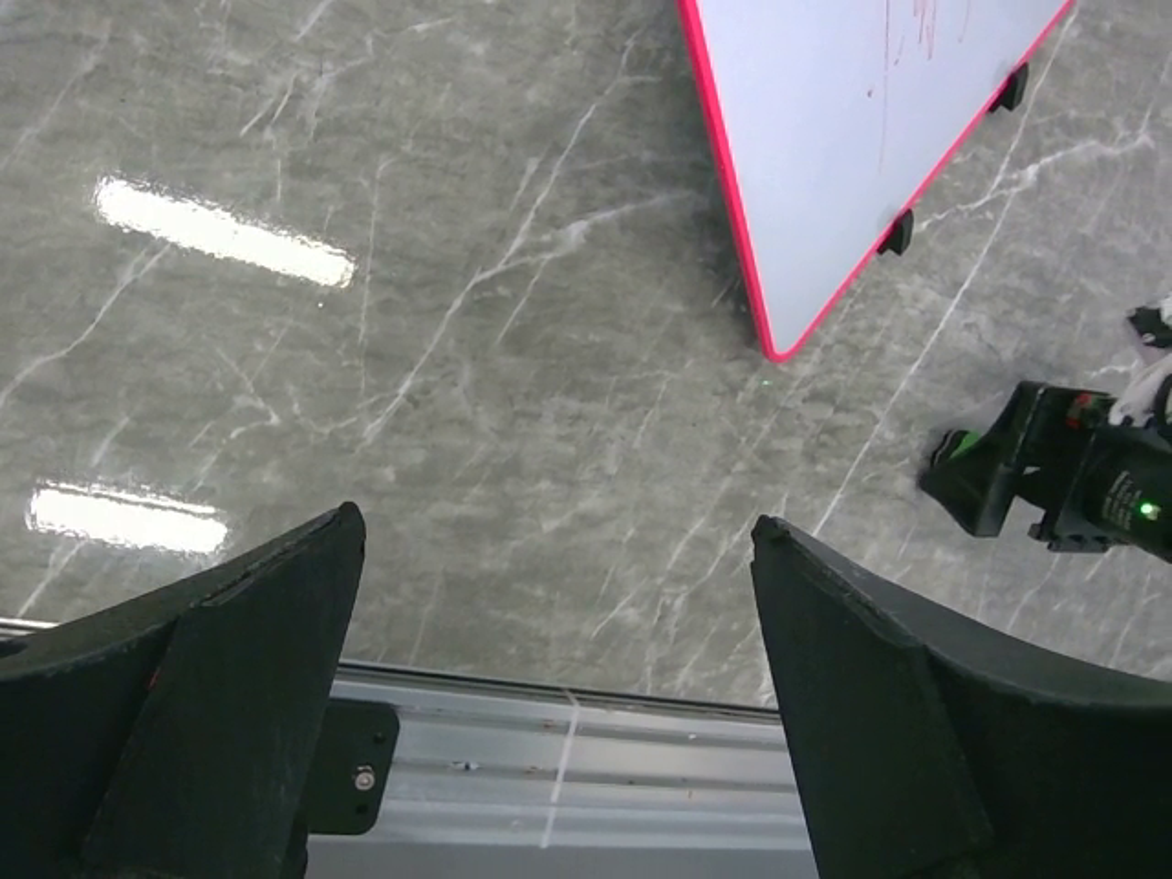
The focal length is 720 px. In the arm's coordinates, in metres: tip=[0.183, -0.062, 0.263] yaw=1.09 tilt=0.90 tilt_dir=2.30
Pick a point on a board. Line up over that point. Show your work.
Board: pixel (839, 101)
Going straight down, the gripper lands at: (382, 447)
Gap right in the picture ≈ 0.203 m
Gap up in the picture ≈ 0.176 m
Picture right, in the arm's axes = (cos(yaw), sin(yaw)) = (cos(1.09), sin(1.09)) = (0.462, 0.887)
Picture up, in the arm's axes = (-sin(yaw), cos(yaw)) = (-0.887, 0.462)
Move = gap right * picture right + gap up * picture up = 0.203 * (0.462, 0.887) + 0.176 * (-0.887, 0.462) = (-0.062, 0.261) m
Target = tip + move = (0.183, -0.062) + (-0.062, 0.261) = (0.121, 0.199) m
Distance to move = sqrt((-0.062)^2 + 0.261^2) = 0.268 m
Already lined up (within 0.02 m)? 0.268 >= 0.02, so no
